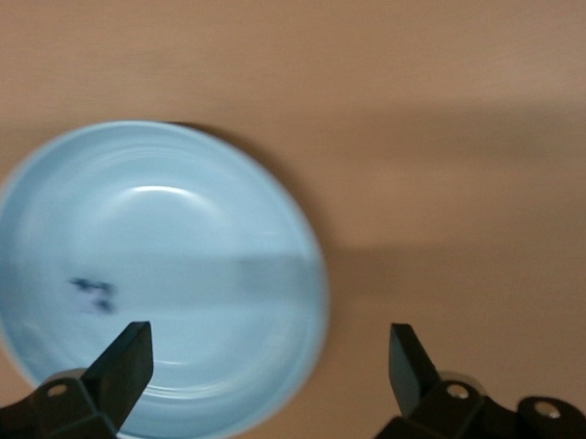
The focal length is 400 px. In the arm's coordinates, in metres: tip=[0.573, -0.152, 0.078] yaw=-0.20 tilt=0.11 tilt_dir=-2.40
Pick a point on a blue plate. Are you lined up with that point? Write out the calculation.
Blue plate: pixel (129, 221)
Going straight down, the gripper lands at: (286, 278)
Gap right in the picture ≈ -0.095 m
Gap up in the picture ≈ 0.033 m
Picture right, in the arm's axes = (cos(yaw), sin(yaw)) = (cos(-0.20), sin(-0.20)) = (0.980, -0.199)
Picture up, in the arm's axes = (-sin(yaw), cos(yaw)) = (0.199, 0.980)
Move = gap right · picture right + gap up · picture up = -0.095 · (0.980, -0.199) + 0.033 · (0.199, 0.980) = (-0.087, 0.051) m
Target = tip + move = (0.573, -0.152) + (-0.087, 0.051) = (0.486, -0.101) m
Distance to move = √((-0.087)² + 0.051²) = 0.101 m
Lined up (within 0.02 m)? 0.101 ≥ 0.02, so no
